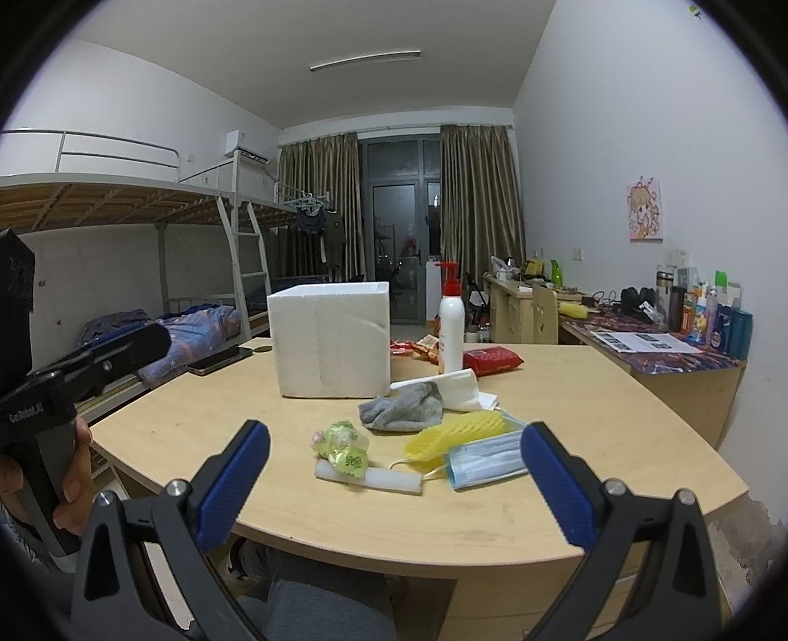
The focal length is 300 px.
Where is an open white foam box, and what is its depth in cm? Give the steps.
Location: (329, 339)
Endpoints: (272, 343), (390, 339)
Size in the image = √((390 - 272)² + (343 - 339)²) = 118 px
Real size ≈ 17.4 cm
Depth = focal length · real size / size in the image = 300 · 17.4 / 118 = 44.2 cm
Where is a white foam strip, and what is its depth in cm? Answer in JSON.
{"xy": [389, 480], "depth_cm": 25.9}
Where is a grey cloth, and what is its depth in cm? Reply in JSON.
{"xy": [404, 407], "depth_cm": 35.7}
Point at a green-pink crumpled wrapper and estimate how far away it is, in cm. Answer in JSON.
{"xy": [343, 445], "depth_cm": 26.3}
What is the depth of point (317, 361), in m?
0.428
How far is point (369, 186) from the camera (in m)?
3.770
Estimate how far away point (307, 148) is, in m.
3.576
